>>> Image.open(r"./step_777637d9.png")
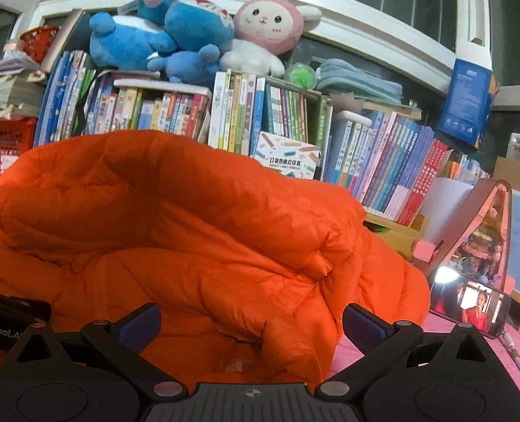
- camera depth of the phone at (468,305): 33.2 cm
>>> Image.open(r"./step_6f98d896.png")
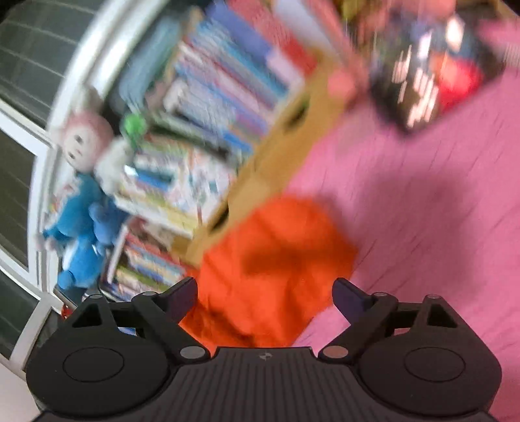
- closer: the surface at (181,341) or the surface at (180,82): the surface at (181,341)
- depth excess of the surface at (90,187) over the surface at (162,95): 8.5 cm
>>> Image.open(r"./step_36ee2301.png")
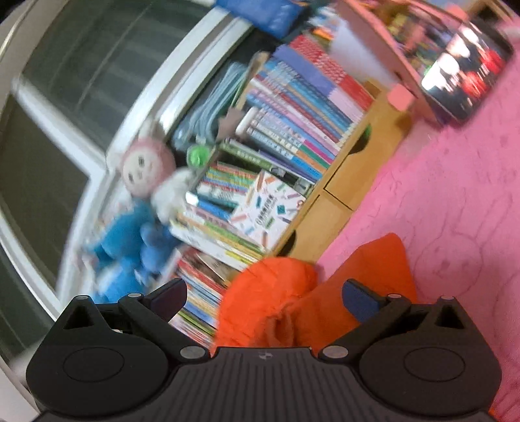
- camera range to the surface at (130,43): 63.8 cm
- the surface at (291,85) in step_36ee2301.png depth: 41.9 cm
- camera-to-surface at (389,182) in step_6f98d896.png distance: 21.2 cm
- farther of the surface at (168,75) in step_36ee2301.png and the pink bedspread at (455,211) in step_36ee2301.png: the surface at (168,75) in step_36ee2301.png
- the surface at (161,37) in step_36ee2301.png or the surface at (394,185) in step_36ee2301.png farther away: the surface at (161,37) in step_36ee2301.png
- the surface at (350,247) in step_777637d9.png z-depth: 18.7 cm
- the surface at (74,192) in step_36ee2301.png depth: 71.0 cm
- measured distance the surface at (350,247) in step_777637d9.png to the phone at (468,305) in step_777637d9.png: 31.9 cm
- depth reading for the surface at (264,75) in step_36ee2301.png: 41.8 cm
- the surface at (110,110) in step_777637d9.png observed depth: 48.0 cm
